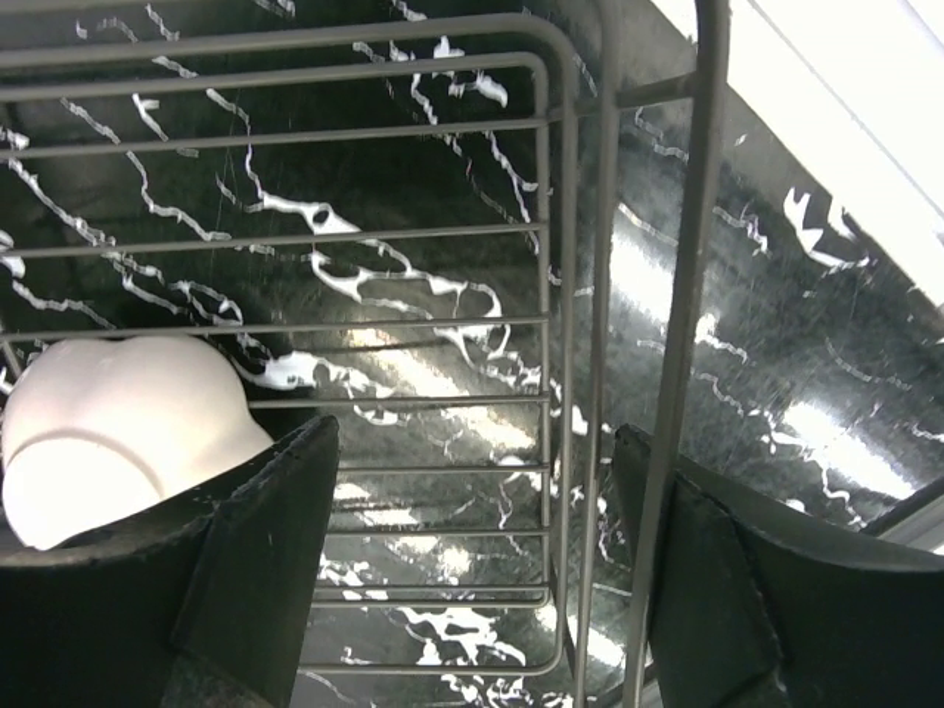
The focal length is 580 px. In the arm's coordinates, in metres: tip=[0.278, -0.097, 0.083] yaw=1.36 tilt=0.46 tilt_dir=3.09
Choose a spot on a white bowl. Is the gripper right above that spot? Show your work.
White bowl: pixel (115, 427)
Where the gripper would land: (488, 332)
Error right in the picture ≈ -0.111 m
Error up in the picture ≈ -0.011 m
Picture right, in the arm's axes = (cos(yaw), sin(yaw)) = (cos(1.36), sin(1.36)) = (0.209, 0.978)
Picture up, in the arm's axes = (-sin(yaw), cos(yaw)) = (-0.978, 0.209)
Move = error right × picture right + error up × picture up = -0.111 × (0.209, 0.978) + (-0.011) × (-0.978, 0.209) = (-0.012, -0.111) m
New position = tip + move = (0.278, -0.097) + (-0.012, -0.111) = (0.266, -0.208) m
Length of the move = √((-0.012)² + (-0.111)²) = 0.112 m
Lined up (within 0.02 m)? 0.112 ≥ 0.02, so no
